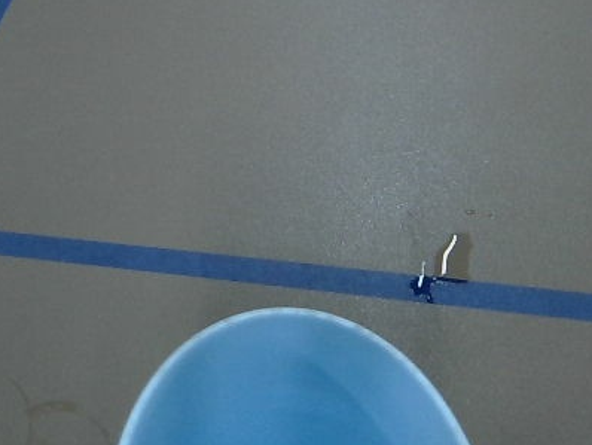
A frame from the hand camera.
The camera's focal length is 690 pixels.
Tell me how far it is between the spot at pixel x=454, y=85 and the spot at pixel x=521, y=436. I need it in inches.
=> 5.6
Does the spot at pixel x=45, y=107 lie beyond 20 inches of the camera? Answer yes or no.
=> no
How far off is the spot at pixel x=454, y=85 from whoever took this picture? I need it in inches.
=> 11.4
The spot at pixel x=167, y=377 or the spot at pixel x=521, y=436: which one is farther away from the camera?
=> spot at pixel x=521, y=436
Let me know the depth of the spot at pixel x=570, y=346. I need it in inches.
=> 9.1
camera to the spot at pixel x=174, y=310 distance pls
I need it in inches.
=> 9.3
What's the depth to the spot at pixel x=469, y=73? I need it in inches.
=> 11.5
